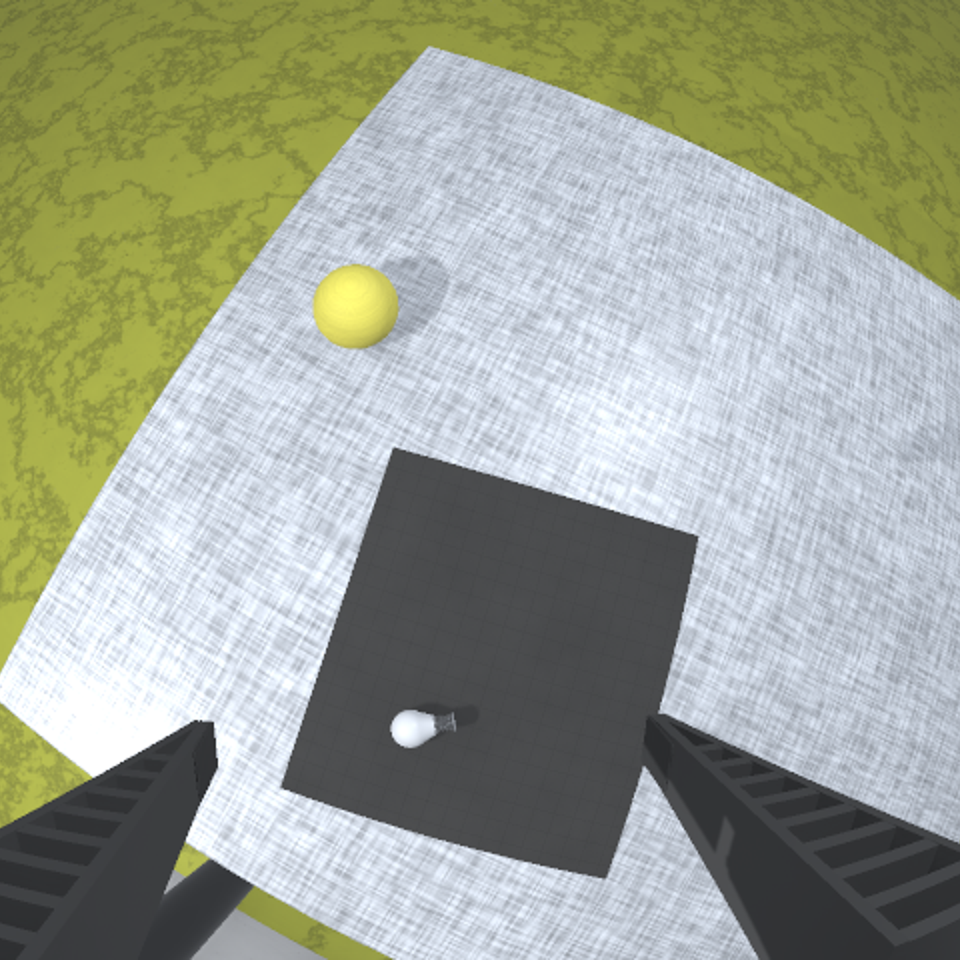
I need to move sideways to line up with the ball near x=355, y=307, and the move is 4 cm to the left.
The side offset from the fingertips to pixel x=113, y=699 works out to 22 cm to the left.
Relative to the gripper, pixel x=307, y=619 is on the left.
Looking through the camera, the bulb near x=419, y=727 is about 42 cm away.
Looking down the gripper's axis, the fingertips are behind the ball near x=355, y=307 by 34 cm.
The straight-line distance between the gripper tips and pixel x=713, y=521 is 41 cm.
